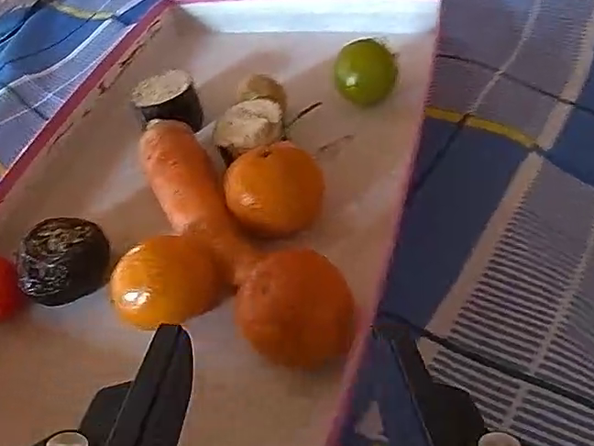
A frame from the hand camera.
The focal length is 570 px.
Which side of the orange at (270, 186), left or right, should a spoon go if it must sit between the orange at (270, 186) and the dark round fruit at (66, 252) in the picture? left
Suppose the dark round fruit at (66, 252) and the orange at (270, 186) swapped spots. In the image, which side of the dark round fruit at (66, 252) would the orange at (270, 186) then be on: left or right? left
